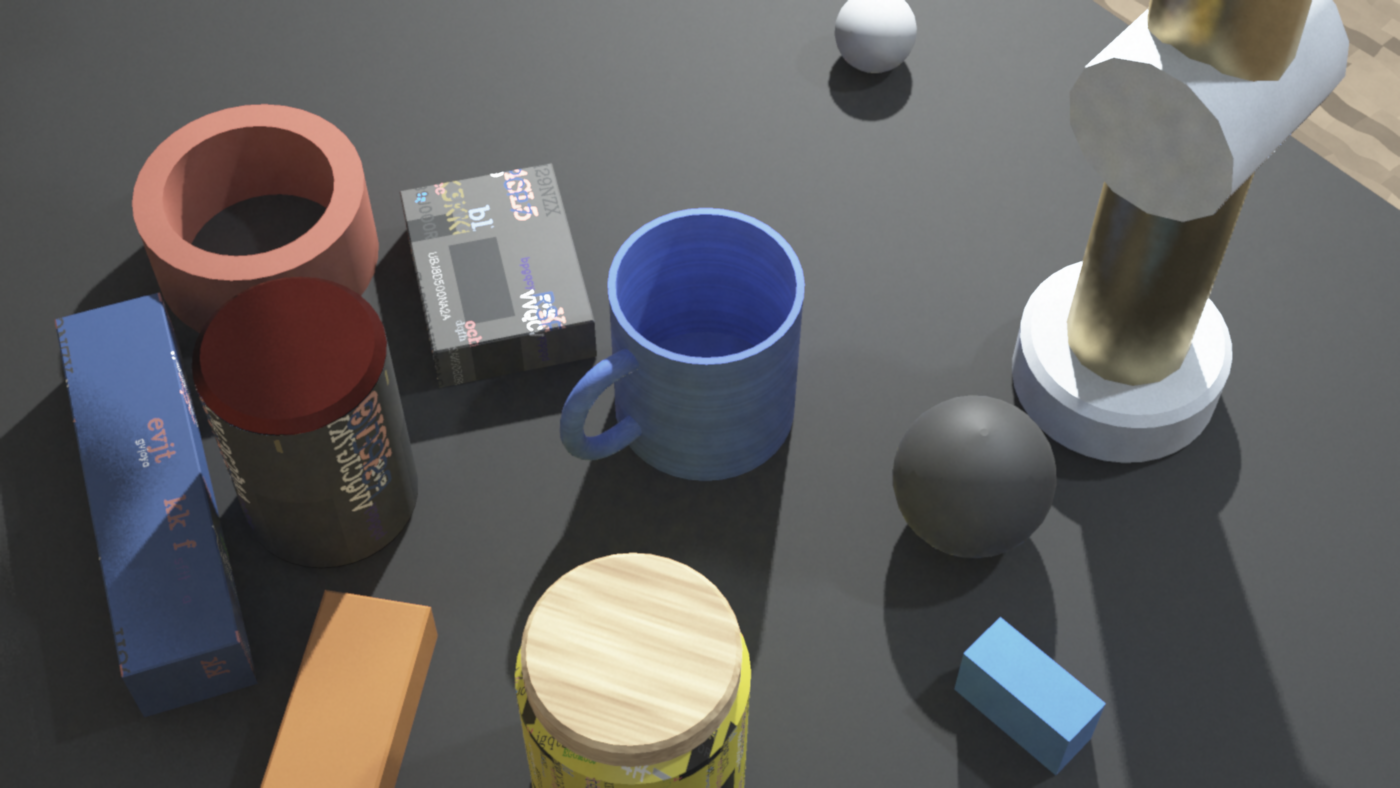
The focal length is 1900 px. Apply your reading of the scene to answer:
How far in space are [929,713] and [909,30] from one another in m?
0.350

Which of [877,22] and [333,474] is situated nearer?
[333,474]

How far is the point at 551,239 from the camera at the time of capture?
2.818 ft

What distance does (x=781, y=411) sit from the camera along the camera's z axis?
80.5 cm

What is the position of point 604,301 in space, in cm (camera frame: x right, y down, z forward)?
(-4.4, -4.2, 87.4)

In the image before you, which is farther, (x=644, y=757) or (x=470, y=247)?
(x=470, y=247)

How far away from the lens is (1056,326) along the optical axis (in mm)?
823

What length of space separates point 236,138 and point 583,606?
0.337m

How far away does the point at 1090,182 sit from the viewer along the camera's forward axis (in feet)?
3.003

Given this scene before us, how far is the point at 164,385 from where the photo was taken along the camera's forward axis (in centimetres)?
80.2

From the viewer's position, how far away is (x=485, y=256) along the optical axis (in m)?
0.853

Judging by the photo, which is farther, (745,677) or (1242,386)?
(1242,386)

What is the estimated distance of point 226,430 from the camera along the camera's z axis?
0.716 meters

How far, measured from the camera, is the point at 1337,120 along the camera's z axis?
215.1cm

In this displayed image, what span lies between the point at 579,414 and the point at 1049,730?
0.221 metres

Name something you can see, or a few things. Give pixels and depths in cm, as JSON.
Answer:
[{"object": "ball", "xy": [875, 34], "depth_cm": 92.4}]

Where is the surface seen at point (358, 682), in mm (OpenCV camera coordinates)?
(-132, 112, 736)

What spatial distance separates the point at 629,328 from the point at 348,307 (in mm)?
110
